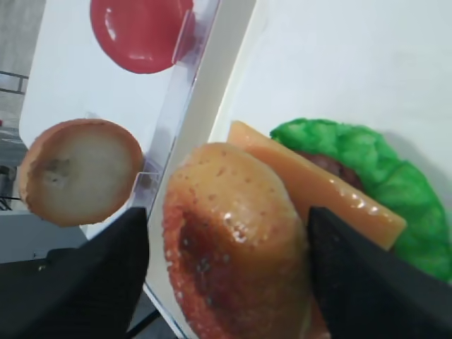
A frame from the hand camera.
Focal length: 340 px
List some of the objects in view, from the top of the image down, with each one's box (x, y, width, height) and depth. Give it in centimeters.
- red round object: [90, 0, 104, 73], 25.6 cm
- clear plastic holder: [126, 0, 94, 215], 28.2 cm
- round beige bun: [19, 119, 124, 108], 27.7 cm
- green lettuce: [270, 119, 182, 163], 15.2 cm
- orange cheese slice: [227, 121, 179, 128], 14.5 cm
- round beige bun: [163, 143, 148, 196], 9.9 cm
- brown meat patty: [295, 150, 70, 43], 14.7 cm

